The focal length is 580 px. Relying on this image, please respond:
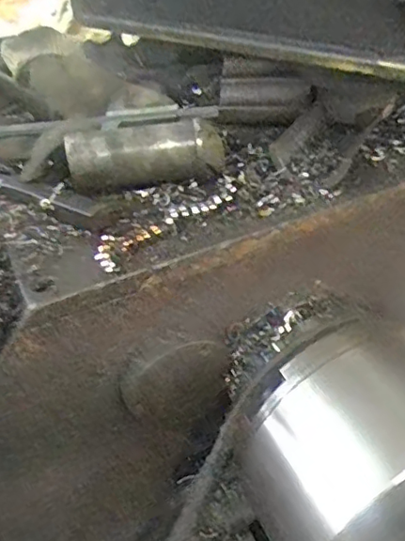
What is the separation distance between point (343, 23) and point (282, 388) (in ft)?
0.94

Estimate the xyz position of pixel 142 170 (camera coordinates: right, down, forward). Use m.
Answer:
(-0.048, -0.080, 0.468)

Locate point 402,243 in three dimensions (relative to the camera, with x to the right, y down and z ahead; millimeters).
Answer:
(182, -24, 521)

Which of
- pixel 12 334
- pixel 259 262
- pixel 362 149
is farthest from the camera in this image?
pixel 362 149

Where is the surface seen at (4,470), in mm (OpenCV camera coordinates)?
(-159, 161, 464)

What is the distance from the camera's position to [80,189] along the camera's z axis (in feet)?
1.56

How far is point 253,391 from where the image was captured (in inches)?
17.48

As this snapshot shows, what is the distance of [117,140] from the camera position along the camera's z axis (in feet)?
1.48

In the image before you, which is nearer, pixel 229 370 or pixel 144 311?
pixel 144 311

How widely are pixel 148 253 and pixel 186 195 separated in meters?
0.08

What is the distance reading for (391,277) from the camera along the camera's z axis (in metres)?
0.54

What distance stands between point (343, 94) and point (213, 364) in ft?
0.86

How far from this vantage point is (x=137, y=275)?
411 mm

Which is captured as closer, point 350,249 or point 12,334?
point 12,334

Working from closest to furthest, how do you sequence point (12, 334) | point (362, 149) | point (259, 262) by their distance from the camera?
point (12, 334)
point (259, 262)
point (362, 149)

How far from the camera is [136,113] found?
0.49 meters

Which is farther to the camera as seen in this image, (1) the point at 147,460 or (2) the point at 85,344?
(1) the point at 147,460

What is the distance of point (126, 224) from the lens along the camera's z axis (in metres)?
0.45

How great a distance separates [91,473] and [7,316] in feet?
0.61

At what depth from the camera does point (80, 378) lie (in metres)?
0.44

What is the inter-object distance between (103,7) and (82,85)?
0.07 metres

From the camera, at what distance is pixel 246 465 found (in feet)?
1.39

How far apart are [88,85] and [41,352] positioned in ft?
0.82
